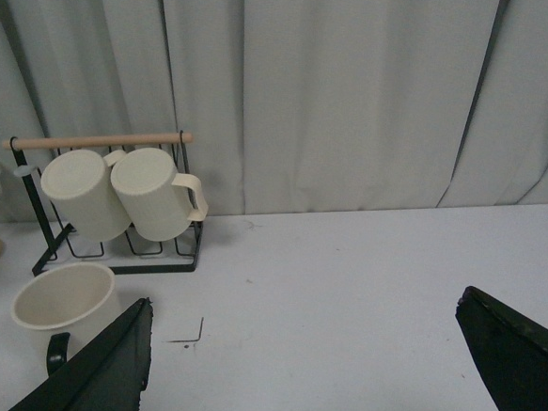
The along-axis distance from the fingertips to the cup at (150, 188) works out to 302 mm.
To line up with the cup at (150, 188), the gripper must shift left.
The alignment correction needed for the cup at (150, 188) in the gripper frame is 130 mm left and 113 mm down.
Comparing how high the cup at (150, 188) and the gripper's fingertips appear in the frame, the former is higher.
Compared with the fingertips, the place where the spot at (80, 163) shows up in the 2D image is higher.
